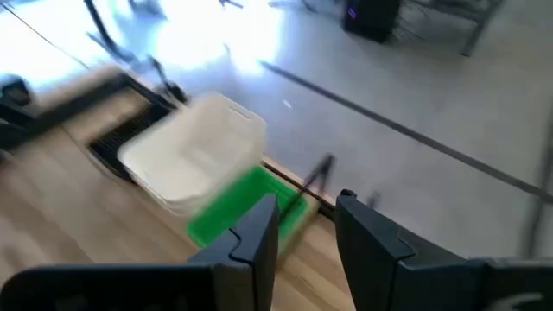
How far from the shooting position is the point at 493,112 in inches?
82.73

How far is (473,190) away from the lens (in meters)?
1.64

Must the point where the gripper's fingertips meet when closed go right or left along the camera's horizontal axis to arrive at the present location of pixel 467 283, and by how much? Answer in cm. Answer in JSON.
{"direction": "right", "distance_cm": 1.7}

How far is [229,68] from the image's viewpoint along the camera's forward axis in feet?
7.55

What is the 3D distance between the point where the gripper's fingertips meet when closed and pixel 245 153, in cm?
35.3

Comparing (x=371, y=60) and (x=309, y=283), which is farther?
(x=371, y=60)

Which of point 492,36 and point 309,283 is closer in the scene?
point 309,283

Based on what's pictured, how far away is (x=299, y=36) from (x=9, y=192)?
2558 mm

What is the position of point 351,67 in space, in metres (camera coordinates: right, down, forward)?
(0.593, -0.755, 2.394)

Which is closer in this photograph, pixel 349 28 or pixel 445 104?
pixel 445 104

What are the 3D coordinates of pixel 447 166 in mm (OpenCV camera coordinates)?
(1032, 63, 1742)

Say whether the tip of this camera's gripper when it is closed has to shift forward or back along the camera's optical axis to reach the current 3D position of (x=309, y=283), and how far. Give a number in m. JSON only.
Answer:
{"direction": "forward", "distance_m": 0.357}

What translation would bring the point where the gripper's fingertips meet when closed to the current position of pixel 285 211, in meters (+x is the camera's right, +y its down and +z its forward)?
(-0.005, 0.070, 0.341)

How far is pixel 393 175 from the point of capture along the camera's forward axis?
5.498 feet

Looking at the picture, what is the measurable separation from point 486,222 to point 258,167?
157.6 cm

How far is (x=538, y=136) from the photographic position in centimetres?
195.5

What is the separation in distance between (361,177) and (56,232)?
4.751ft

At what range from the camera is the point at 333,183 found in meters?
1.62

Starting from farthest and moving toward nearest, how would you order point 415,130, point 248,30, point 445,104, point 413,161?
point 248,30, point 445,104, point 415,130, point 413,161

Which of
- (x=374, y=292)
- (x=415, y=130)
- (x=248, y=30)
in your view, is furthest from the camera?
(x=248, y=30)

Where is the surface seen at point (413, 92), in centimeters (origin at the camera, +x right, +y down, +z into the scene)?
(104.1, -50.1, 221.1)

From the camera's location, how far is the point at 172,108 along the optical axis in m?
0.66

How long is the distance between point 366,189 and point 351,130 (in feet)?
1.55

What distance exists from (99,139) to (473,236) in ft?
5.54

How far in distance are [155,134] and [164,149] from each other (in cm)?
3.9

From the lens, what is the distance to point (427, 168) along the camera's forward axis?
1724 mm

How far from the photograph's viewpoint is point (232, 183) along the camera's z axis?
1.506 ft
